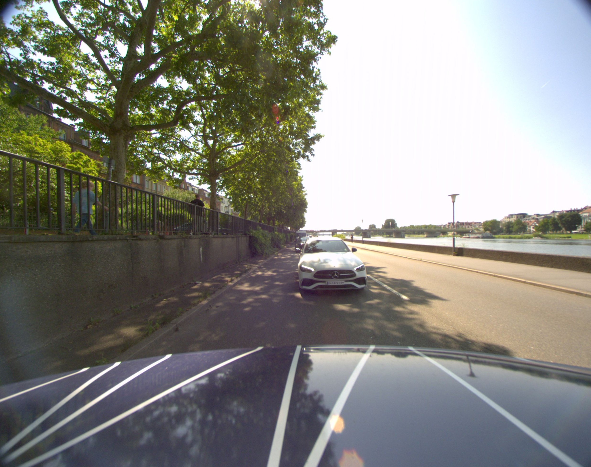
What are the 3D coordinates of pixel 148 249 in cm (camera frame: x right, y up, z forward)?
(-324, -37, 485)

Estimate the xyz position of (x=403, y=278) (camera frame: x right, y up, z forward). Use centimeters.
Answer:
(397, -167, 789)

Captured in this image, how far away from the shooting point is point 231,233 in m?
11.1

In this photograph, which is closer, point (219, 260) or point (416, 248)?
point (219, 260)

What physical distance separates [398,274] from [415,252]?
11.0 meters

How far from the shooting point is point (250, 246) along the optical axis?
13733 millimetres

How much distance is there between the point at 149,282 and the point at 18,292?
7.31ft

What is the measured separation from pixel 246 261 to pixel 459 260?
12.3 m

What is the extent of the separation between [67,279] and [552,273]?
1395cm

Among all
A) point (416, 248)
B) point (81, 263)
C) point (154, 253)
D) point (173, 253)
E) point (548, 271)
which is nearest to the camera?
point (81, 263)

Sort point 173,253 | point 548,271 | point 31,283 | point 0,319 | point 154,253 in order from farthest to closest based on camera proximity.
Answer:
point 548,271, point 173,253, point 154,253, point 31,283, point 0,319

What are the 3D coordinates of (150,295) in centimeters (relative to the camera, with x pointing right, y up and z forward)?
(-321, -137, 484)

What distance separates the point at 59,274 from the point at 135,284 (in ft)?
4.71

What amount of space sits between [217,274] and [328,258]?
15.2ft

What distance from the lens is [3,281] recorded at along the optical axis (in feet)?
8.24

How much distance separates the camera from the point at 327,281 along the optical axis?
559cm

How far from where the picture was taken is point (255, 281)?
26.3ft

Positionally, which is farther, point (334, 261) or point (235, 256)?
point (235, 256)

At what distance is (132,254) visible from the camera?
173 inches

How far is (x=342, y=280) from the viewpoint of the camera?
557 centimetres

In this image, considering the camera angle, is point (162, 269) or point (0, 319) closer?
point (0, 319)

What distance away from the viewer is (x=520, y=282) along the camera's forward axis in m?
6.85

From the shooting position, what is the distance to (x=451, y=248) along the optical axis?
14.2 metres
